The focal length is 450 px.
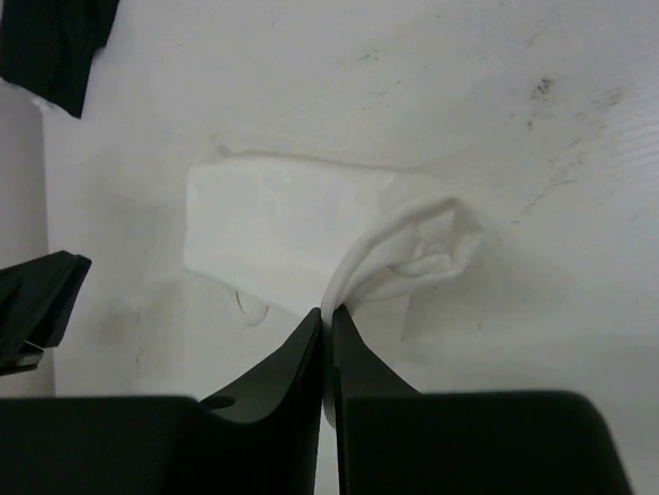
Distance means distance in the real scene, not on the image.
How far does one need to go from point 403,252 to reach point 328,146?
166 millimetres

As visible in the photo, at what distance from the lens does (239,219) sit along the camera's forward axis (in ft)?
1.18

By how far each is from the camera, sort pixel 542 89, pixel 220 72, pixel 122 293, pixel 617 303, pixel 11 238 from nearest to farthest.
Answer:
pixel 617 303
pixel 542 89
pixel 220 72
pixel 122 293
pixel 11 238

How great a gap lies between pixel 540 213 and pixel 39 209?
78.7 cm

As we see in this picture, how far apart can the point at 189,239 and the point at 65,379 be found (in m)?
0.42

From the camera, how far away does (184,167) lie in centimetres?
42.9

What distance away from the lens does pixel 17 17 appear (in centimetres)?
58.7

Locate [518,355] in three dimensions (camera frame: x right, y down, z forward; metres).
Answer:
(0.097, 0.055, 0.222)

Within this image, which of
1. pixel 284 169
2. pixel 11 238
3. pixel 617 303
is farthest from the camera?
pixel 11 238

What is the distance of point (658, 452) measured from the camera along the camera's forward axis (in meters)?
0.18

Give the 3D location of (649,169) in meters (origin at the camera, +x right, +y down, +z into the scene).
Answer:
(0.138, -0.034, 0.186)

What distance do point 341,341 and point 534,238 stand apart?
0.15m

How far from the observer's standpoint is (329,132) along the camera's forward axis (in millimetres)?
307

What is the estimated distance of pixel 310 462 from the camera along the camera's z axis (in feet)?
0.31

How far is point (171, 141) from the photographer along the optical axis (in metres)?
0.45

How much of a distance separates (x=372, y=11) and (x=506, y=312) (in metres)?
0.20

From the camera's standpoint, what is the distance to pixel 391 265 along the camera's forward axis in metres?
0.16

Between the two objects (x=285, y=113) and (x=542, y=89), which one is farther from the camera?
(x=285, y=113)

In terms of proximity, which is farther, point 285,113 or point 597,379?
point 285,113

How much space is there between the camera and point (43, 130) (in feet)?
2.28

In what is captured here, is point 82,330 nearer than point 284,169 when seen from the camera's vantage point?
No

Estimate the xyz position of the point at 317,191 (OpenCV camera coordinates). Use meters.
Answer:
(-0.008, -0.038, 0.304)

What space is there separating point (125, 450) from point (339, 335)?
8.6 centimetres
